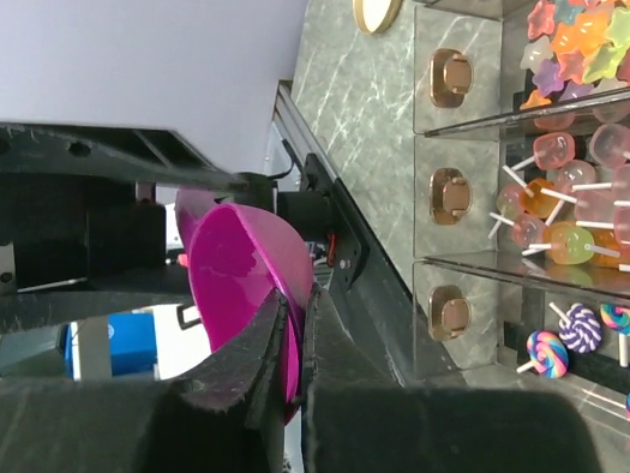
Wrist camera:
1. What's the as-the-crow-flies distance from point (139,15) to point (591,64) in millimetres? A rough figure will do.
approx. 594mm
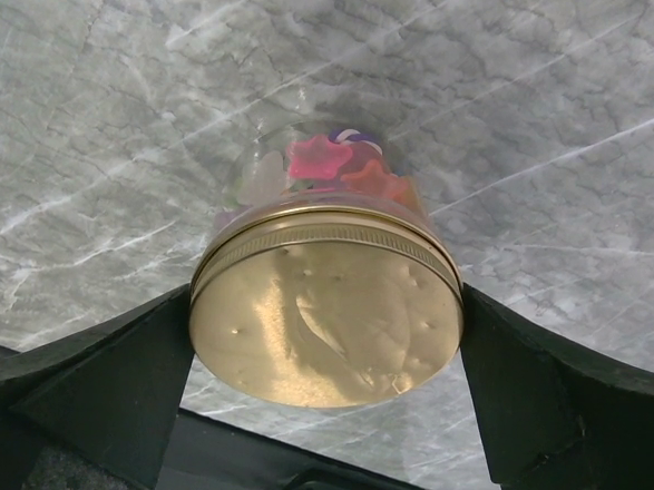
2. What's the as-the-crow-flies distance from point (328,472) to point (643,223) in millimetres? A rough figure will do.
approx. 284mm
